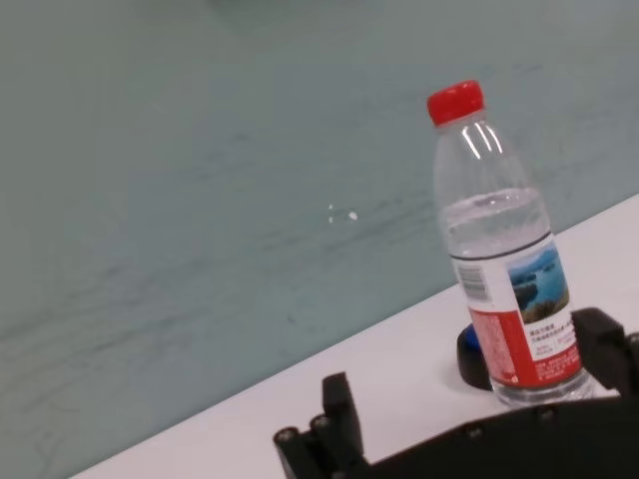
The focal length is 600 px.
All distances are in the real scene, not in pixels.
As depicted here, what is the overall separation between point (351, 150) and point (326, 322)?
188mm

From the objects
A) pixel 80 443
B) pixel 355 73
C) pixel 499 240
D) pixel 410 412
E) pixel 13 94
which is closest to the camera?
pixel 499 240

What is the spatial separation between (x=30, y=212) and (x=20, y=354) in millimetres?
126

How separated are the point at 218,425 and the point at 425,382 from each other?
19.6cm

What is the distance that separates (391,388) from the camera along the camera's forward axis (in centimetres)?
51.3

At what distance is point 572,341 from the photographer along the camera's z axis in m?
0.369

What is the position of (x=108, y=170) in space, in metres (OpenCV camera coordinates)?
(-0.198, -0.073, 0.547)

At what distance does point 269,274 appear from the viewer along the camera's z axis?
0.617 metres

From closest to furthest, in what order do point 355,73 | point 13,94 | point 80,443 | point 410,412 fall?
point 410,412, point 13,94, point 80,443, point 355,73

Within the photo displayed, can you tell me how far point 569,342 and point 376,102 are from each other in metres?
0.368

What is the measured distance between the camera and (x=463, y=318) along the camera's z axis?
60.3 cm

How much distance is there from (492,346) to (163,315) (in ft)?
1.075

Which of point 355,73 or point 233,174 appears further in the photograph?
point 355,73

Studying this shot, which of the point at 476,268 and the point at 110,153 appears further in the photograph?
the point at 110,153

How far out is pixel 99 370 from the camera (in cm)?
56.0

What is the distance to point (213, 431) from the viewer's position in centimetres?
54.7

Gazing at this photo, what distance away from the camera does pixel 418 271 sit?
2.260 feet

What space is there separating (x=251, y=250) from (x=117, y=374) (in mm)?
172

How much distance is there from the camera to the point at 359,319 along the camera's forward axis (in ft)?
2.176

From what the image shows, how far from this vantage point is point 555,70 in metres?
0.741

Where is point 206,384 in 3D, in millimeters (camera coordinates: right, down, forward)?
(-120, 134, 601)

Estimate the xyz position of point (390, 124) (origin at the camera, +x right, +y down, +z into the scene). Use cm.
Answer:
(7.0, -13.9, 65.8)

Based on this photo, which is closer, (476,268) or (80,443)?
(476,268)
